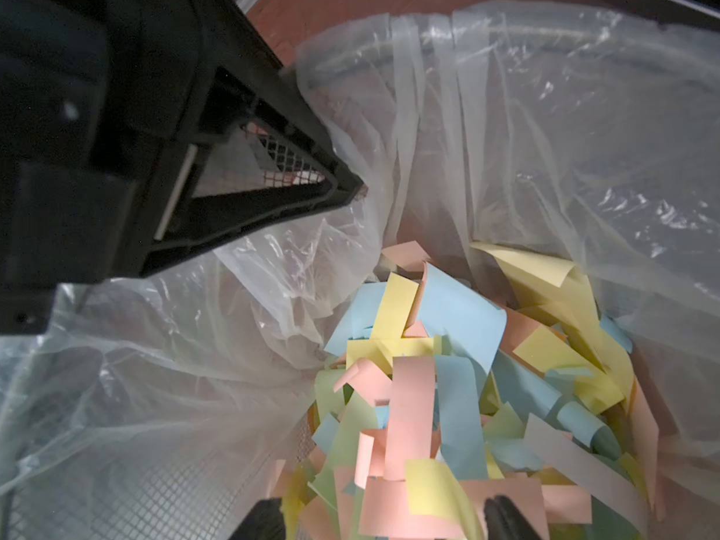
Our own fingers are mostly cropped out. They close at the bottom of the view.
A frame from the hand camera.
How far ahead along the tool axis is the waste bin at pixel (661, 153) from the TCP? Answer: around 1.7 inches
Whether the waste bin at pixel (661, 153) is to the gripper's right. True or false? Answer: true
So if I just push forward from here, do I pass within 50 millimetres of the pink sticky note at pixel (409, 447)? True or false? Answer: true
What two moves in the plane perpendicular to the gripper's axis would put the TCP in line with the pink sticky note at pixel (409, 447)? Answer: 0.3 inches right, 1.5 inches down
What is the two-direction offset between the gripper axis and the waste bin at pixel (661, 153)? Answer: 2.8 inches right, 2.9 inches up
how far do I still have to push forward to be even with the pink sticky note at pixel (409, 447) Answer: around 2.4 inches
